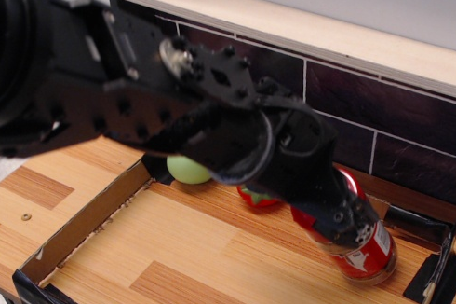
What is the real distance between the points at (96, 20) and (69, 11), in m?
0.014
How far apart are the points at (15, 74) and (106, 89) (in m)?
0.035
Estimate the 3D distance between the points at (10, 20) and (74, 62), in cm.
3.0
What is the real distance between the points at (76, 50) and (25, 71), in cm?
3.0
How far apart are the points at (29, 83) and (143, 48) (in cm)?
5.8
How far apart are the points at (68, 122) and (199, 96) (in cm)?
5.3
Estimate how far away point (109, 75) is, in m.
0.187
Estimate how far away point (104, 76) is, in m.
0.185
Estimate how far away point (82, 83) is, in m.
0.175
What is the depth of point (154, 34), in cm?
21.4
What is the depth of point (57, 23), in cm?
17.5
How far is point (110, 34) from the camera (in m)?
0.194
